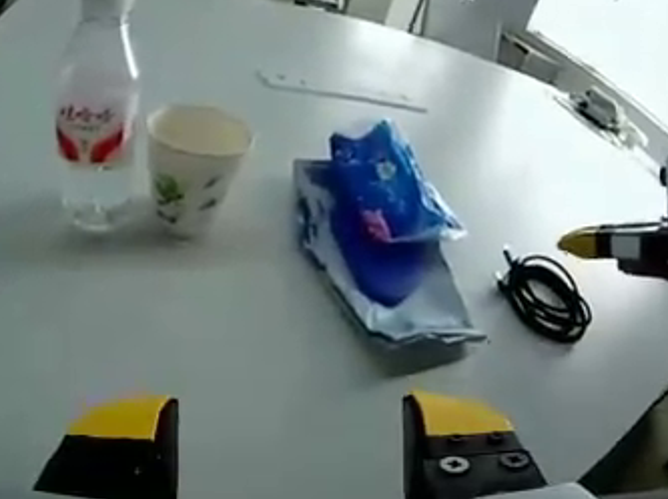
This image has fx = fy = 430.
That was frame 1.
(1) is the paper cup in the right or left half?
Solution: Left
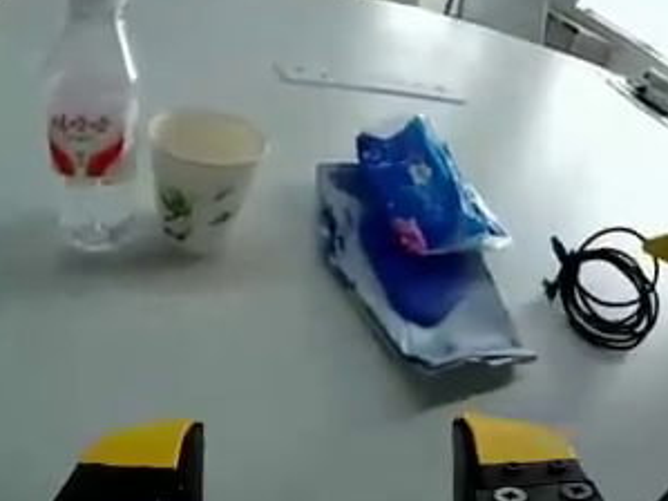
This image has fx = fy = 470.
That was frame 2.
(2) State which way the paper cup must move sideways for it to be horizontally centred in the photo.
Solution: Right
